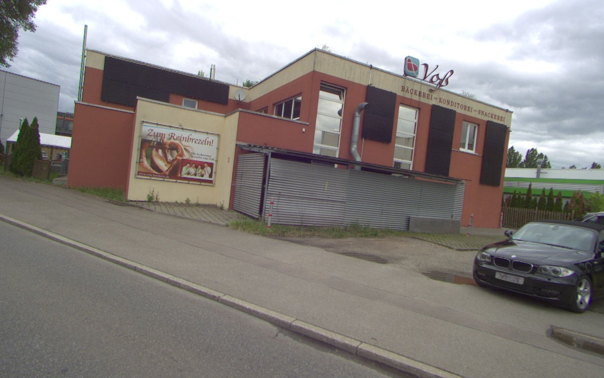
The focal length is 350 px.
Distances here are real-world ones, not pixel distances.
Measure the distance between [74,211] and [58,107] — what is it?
59.9 meters

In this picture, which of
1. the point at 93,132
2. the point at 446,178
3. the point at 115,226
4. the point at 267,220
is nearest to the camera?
the point at 115,226

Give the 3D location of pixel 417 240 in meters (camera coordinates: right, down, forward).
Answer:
(3.93, 1.69, 12.08)

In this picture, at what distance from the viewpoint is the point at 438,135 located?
59.9 feet

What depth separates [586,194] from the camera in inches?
948

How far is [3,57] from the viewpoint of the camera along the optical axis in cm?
2330

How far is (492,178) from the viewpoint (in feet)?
67.1

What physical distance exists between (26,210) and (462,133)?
63.4ft

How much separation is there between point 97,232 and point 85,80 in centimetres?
1416

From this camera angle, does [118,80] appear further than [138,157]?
Yes

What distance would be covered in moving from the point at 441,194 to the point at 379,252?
256 inches

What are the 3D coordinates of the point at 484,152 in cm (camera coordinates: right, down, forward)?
(1034, -199, 2031)

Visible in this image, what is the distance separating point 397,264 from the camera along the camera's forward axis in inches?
318

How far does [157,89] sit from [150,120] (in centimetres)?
711

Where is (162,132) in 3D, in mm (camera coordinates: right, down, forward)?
(-5657, -2194, 14270)

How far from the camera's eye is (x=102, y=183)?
17.2m

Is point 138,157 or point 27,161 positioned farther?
point 27,161

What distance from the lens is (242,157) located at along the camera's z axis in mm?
13159

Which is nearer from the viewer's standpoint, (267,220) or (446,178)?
(267,220)

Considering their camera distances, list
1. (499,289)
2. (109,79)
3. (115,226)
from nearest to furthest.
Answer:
(499,289)
(115,226)
(109,79)

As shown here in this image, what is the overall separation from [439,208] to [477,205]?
7.08 m

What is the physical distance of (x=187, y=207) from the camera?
13.9 m

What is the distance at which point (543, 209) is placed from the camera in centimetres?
2230
